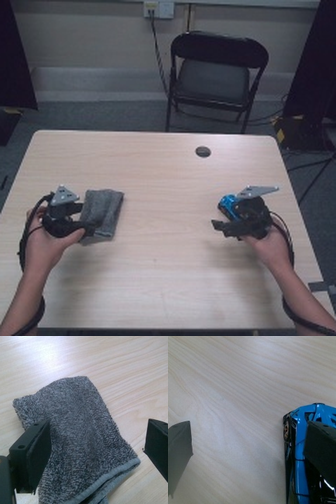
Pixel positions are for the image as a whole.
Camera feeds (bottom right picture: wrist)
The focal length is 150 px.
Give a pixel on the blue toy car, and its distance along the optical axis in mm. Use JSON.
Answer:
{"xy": [299, 447], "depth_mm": 126}

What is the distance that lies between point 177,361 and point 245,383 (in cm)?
10.9

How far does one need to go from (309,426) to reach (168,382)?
0.18m

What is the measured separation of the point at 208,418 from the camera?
165mm

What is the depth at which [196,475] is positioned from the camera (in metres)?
0.14

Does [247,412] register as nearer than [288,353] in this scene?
Yes

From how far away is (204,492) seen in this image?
0.13 m

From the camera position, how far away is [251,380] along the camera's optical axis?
0.19 meters

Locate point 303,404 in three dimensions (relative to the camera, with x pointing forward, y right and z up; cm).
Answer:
(17.8, 5.7, 1.8)

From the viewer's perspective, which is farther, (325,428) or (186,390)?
(186,390)

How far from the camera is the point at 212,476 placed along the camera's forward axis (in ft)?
0.45

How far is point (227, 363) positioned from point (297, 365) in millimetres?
94

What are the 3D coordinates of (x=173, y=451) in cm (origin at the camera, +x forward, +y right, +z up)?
(6.9, -3.8, -1.5)

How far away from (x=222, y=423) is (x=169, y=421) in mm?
60

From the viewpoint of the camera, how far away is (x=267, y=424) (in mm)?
164

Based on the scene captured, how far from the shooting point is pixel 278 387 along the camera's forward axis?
0.622 feet

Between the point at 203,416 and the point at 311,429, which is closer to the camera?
the point at 311,429

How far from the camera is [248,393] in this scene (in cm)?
18.4
